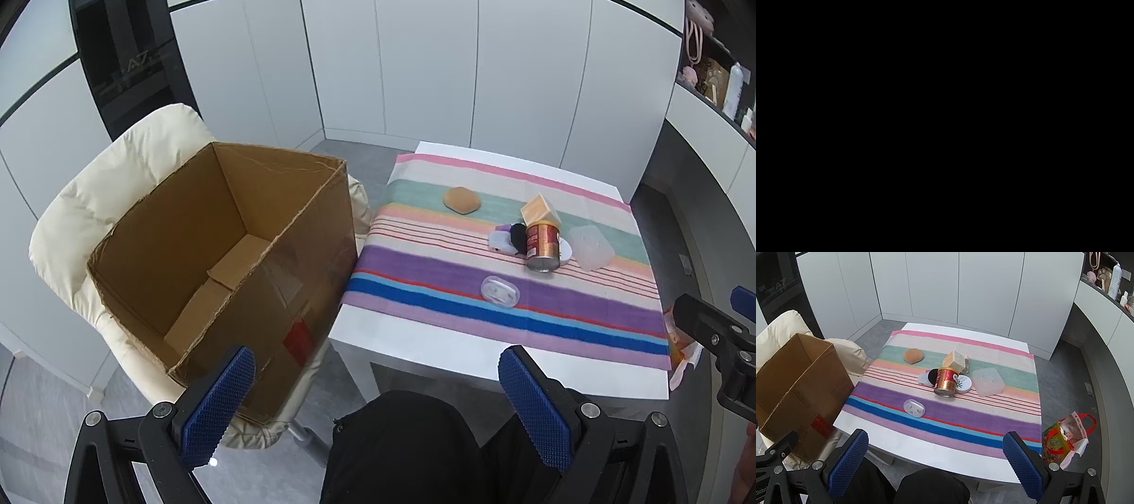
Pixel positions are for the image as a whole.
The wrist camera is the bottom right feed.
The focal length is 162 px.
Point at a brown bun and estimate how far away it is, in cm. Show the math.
Position in the image: (913, 356)
Endpoints: (903, 359), (922, 352)
Apparent size = sqrt((922 - 903)**2 + (359 - 352)**2) = 20 px
Physical size ~ 6.7 cm
Depth = focal length * physical size / apparent size = 162 * 6.7 / 20 = 54.3 cm
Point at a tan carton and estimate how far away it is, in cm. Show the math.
Position in the image: (954, 359)
Endpoints: (945, 357), (965, 365)
Apparent size = sqrt((965 - 945)**2 + (365 - 357)**2) = 22 px
Physical size ~ 6.3 cm
Depth = focal length * physical size / apparent size = 162 * 6.3 / 22 = 46.4 cm
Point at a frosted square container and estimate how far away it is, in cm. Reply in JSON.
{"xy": [987, 382], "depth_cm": 42.3}
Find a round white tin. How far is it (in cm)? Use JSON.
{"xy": [963, 384], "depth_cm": 44.0}
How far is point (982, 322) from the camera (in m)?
1.252
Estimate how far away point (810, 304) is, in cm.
83.8
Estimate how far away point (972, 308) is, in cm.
118.9
